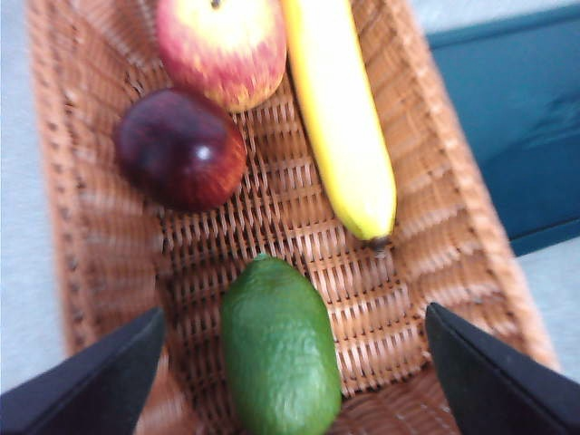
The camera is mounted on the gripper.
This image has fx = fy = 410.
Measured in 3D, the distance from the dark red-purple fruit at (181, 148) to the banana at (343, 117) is 3.4 inches.
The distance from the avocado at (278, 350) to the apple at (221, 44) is 5.8 inches.
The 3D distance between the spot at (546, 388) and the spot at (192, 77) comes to 7.7 inches.
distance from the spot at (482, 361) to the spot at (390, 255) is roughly 6.1 inches
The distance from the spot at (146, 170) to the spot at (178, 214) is 1.9 inches.
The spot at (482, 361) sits 3.5 inches from the camera.
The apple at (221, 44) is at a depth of 8.0 inches.
